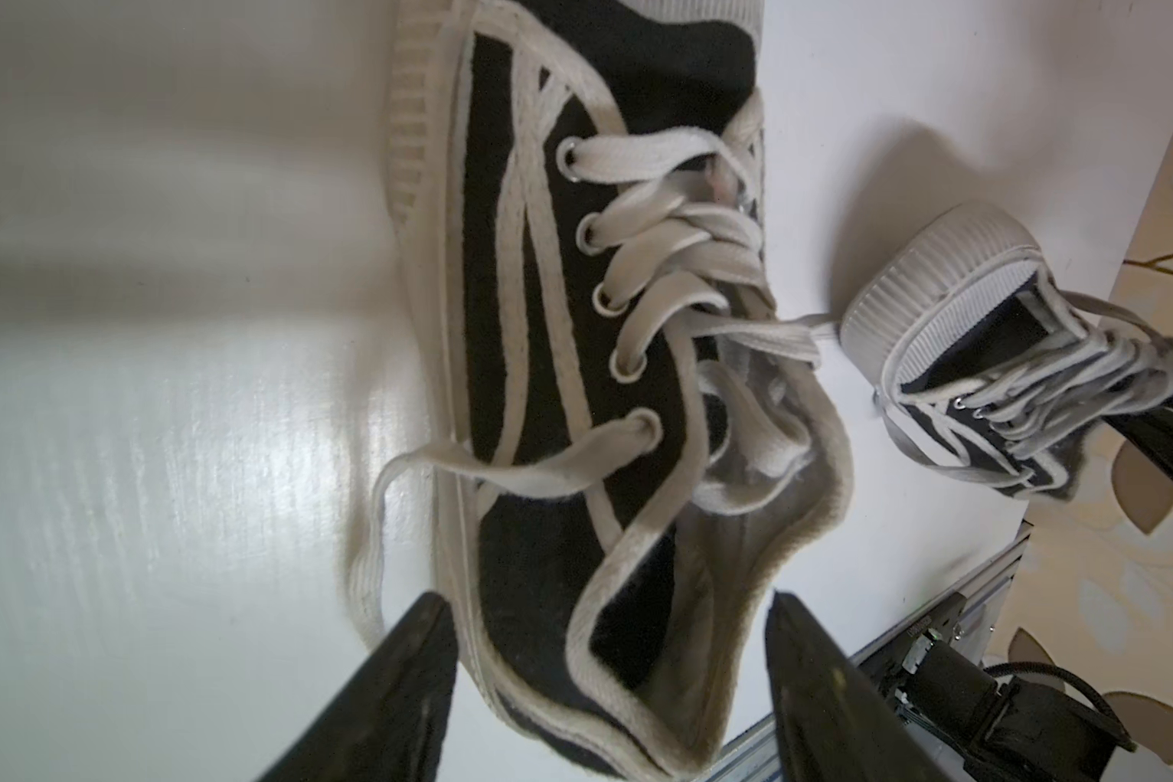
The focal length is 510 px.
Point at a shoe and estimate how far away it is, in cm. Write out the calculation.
Location: (988, 364)
Endpoints: (930, 466), (1058, 290)
Span in pixels = sqrt((1058 - 930)**2 + (466 - 290)**2) = 218 px
Actual span ~ 10.5 cm
Depth = focal length * actual span / span in pixels = 510 * 10.5 / 218 = 24.6 cm
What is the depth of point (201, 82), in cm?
10.4
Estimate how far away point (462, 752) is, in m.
0.21
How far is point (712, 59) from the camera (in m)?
0.12
